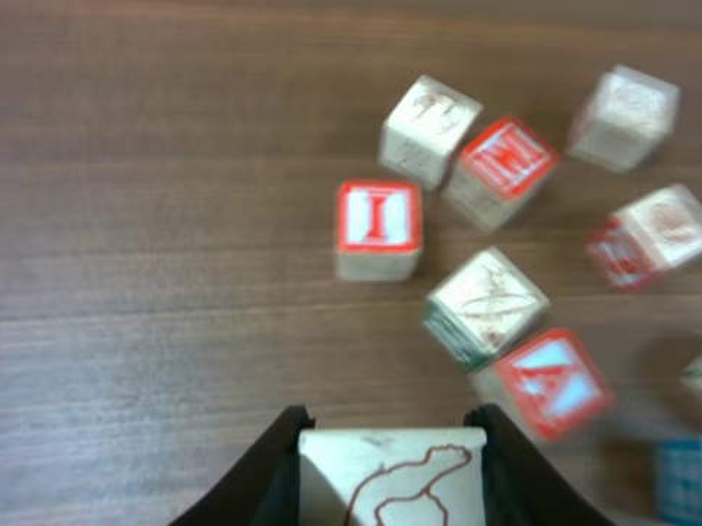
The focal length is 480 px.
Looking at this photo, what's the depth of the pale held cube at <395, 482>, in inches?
3.0 in

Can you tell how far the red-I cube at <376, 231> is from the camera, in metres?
0.182 m

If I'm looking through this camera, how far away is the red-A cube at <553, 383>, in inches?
6.3 in

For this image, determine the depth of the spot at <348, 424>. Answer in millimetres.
184 mm

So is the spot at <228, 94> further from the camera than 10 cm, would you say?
Yes

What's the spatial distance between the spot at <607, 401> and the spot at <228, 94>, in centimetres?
22.7 cm

